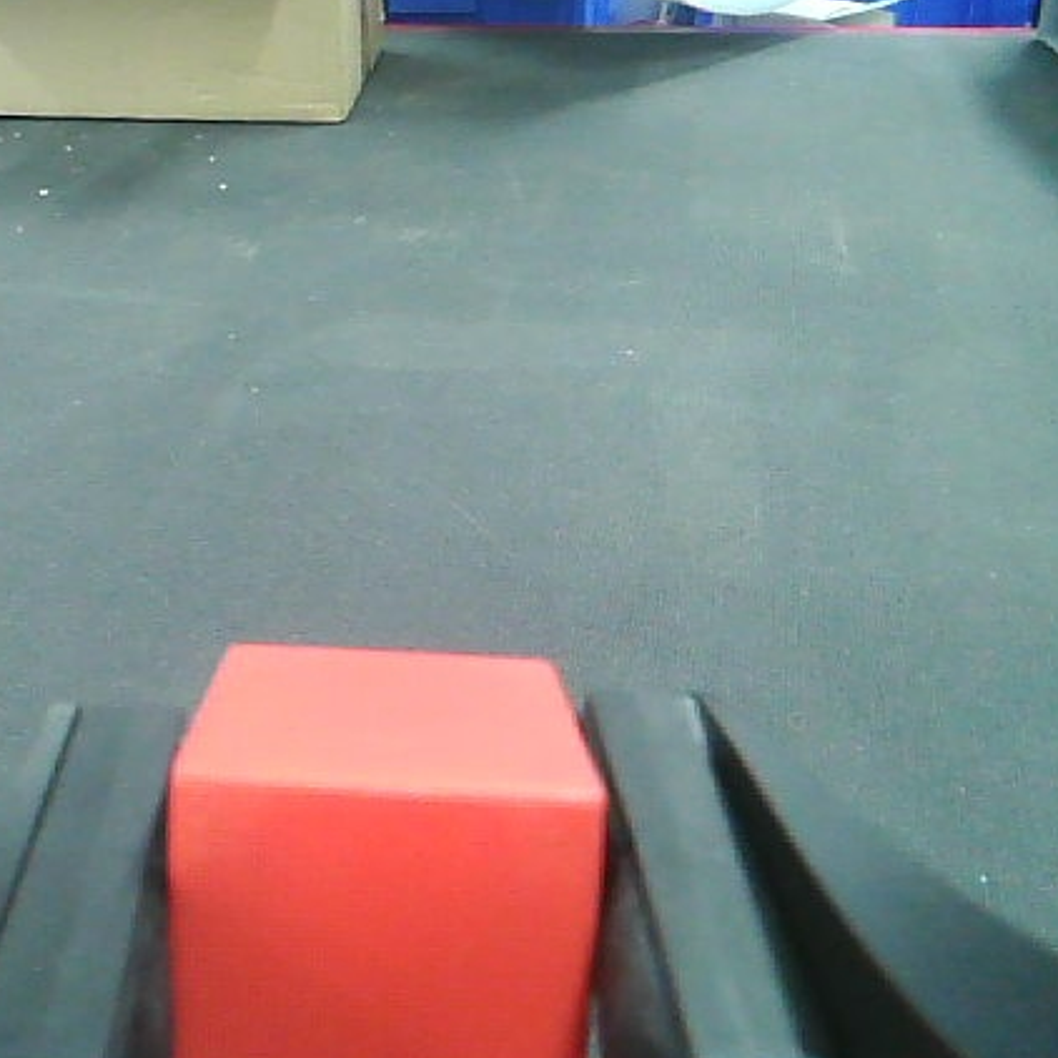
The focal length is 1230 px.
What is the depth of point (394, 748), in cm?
9.9
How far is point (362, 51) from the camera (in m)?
1.156
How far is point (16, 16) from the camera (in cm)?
110.2
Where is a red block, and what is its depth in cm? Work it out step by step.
Location: (387, 818)
Edges: (171, 867), (600, 867)
Apparent size = 600 - 171 = 429 px
Actual size: about 3.2 cm
Depth = focal length * actual size / apparent size = 1230 * 3.2 / 429 = 9.2 cm
